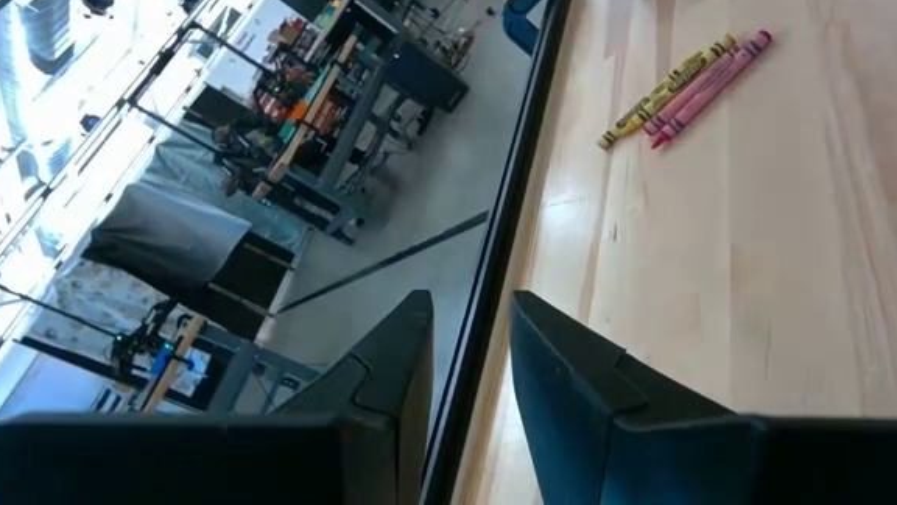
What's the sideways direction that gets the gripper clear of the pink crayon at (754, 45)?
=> left
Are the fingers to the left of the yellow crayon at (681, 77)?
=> yes
